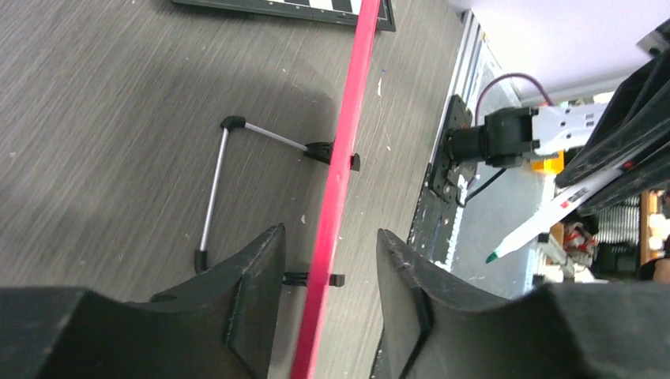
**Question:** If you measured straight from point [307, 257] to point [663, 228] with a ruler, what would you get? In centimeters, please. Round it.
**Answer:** 288 cm

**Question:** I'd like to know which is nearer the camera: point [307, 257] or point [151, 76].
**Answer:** point [151, 76]

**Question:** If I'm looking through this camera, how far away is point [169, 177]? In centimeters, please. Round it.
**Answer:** 30 cm

